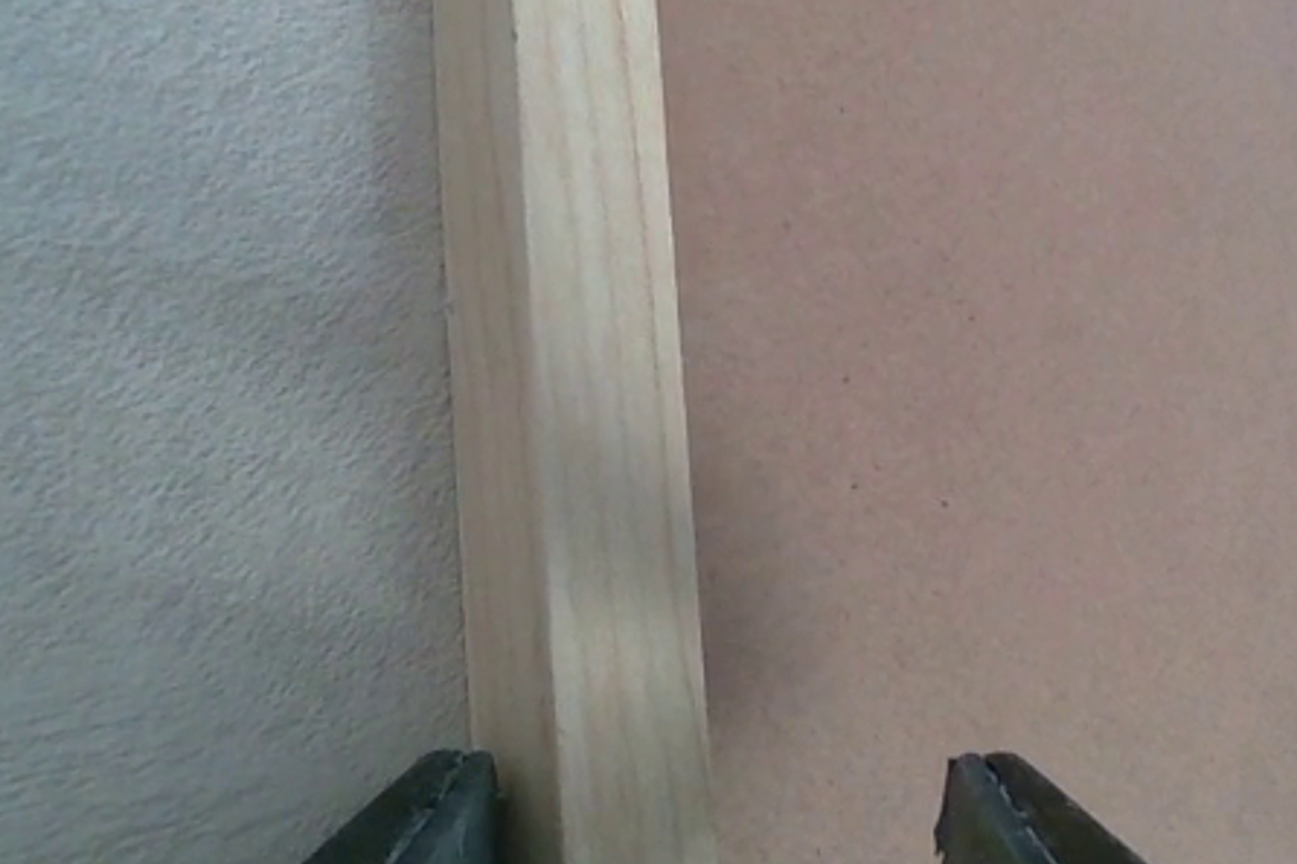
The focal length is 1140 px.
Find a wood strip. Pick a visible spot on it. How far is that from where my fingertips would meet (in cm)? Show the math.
Where the fingertips would meet: pixel (720, 822), depth: about 9.5 cm
Wood strip: pixel (588, 705), depth: about 9.1 cm
Ahead = object depth - fingertip depth = 9.1 - 9.5 = -0.4 cm
Right of the fingertips: about -1.1 cm
Down from the fingertips: about -1.1 cm
Distance = sqrt(ahead^2 + right^2 + down^2) = sqrt((-0.4)^2 + (-1.1)^2 + (-1.1)^2) = 1.6 cm
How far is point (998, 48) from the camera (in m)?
0.154
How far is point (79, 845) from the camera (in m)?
0.081
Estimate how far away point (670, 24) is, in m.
0.120
